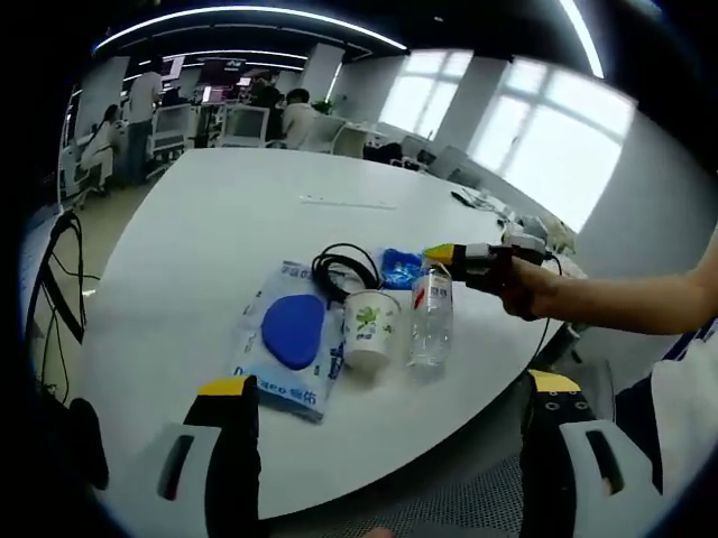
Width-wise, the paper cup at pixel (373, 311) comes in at 5.6cm.
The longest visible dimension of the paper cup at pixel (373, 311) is 9.9cm.
